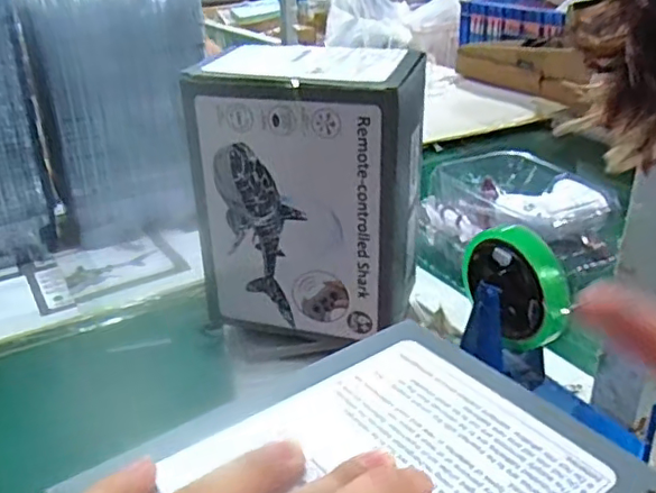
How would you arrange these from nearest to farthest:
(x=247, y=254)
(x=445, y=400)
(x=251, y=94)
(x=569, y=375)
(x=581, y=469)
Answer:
1. (x=581, y=469)
2. (x=445, y=400)
3. (x=251, y=94)
4. (x=247, y=254)
5. (x=569, y=375)

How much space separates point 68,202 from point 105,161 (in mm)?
75

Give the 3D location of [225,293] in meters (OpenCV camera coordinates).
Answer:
(-0.080, 0.037, 0.500)

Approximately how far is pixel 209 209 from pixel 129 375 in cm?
21.5

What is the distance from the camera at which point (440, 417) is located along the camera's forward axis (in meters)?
0.213

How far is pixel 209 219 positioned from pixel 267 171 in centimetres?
6.6

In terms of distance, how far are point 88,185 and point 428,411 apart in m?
0.662

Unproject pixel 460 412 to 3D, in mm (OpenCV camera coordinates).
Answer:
(44, 55, 215)

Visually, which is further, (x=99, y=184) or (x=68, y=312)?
(x=99, y=184)

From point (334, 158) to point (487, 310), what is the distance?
17.0cm

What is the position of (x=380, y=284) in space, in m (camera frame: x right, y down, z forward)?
(0.037, 0.027, 0.457)

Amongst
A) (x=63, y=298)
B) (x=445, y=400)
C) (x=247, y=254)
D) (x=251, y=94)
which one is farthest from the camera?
(x=63, y=298)

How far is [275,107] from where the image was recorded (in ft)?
1.366

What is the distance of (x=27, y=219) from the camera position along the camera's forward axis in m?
0.761

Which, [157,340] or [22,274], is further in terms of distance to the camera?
[22,274]

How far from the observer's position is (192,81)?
0.425 metres

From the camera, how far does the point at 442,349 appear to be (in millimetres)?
246

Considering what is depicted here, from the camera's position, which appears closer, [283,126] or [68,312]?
[283,126]

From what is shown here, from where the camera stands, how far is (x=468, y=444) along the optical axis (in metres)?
0.202

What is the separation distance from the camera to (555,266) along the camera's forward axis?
0.446 metres

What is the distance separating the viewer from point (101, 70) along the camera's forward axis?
730 millimetres

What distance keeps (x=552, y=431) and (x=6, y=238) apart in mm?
714

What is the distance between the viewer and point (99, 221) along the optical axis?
804mm
